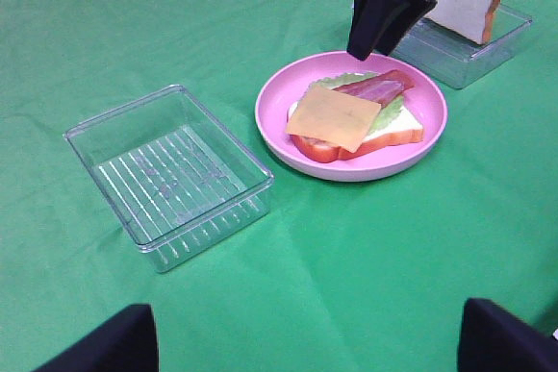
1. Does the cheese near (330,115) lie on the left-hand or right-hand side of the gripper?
right
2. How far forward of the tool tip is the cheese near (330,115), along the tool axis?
around 42.2 centimeters
